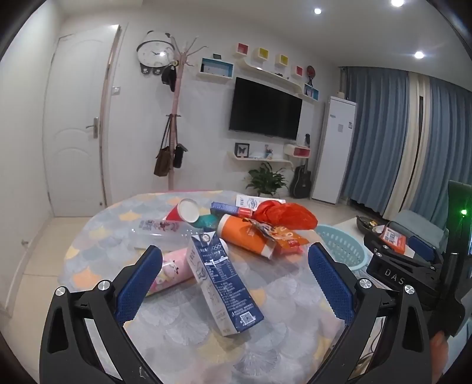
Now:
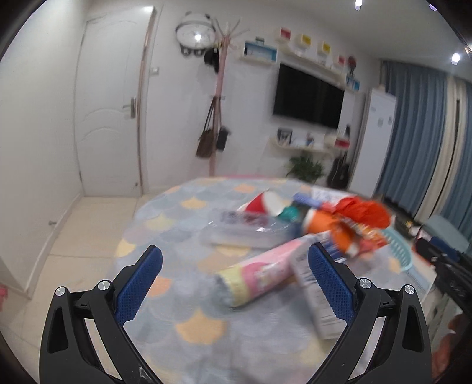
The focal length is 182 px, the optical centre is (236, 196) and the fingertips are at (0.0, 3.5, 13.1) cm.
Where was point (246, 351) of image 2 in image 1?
[150, 338]
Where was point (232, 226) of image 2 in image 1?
[148, 231]
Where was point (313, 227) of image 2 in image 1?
[225, 232]
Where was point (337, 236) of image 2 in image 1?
[251, 239]
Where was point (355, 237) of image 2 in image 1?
[267, 240]
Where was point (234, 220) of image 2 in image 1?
[150, 227]
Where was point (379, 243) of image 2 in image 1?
[291, 244]
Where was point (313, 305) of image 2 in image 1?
[209, 300]
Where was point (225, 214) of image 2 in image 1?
[143, 221]
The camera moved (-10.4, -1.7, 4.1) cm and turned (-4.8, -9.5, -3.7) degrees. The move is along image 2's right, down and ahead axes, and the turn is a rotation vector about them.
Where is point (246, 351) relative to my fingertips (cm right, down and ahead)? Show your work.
In image 1: (150, 338)
Lens distortion: too large to triangulate
Depth ≈ 14.8 cm
Right of the camera ≈ 1.2 cm
Down from the camera ≈ 17.4 cm
From the fingertips = (right, down, depth) − fingertips = (1.2, 17.4, 14.8) − (0.0, 3.5, 13.1) = (1.2, 13.9, 1.7) cm
Between the fingers? no
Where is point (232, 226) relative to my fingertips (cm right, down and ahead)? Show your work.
In image 1: (148, 231)
Lens distortion: too large to triangulate
Depth ≈ 28.0 cm
Right of the camera = (x − centre x) × depth / focal length = (232 − 236) × 28.0 / 182 = -0.6 cm
Down from the camera = (y − centre y) × depth / focal length = (226 − 196) × 28.0 / 182 = 4.6 cm
From the fingertips = (right, down, depth) − fingertips = (-0.6, 4.6, 28.0) − (0.0, 3.5, 13.1) = (-0.6, 1.1, 14.9) cm
Between the fingers? no
